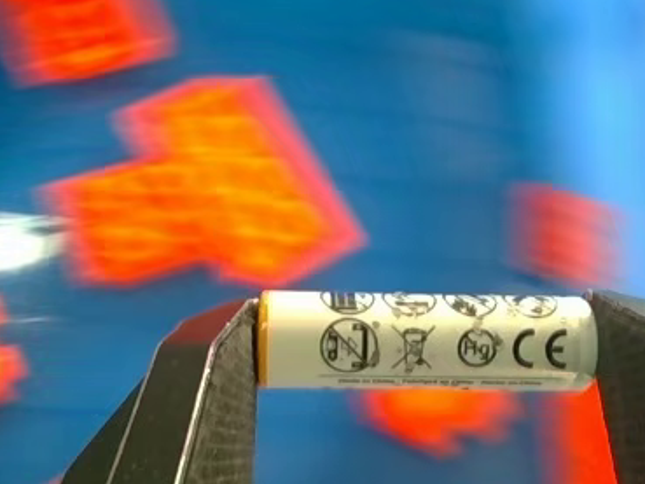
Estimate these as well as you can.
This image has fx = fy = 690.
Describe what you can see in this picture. A small pale battery printed with black symbols and a CE mark is held between two dark gripper fingers, above a blurred blue background with bright orange-red patches.
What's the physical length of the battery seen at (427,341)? 4.8 centimetres
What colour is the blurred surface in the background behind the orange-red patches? The blurred background surface is blue.
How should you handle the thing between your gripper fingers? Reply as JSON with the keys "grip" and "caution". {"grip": "hold it firmly but gently, without crushing it", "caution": "do not puncture it or let metal bridge its two ends"}
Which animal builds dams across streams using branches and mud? Beavers build dams across streams using branches and mud.
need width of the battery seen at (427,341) 1.3 centimetres
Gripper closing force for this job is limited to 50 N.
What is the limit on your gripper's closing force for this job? The closing force is limited to 50 N.
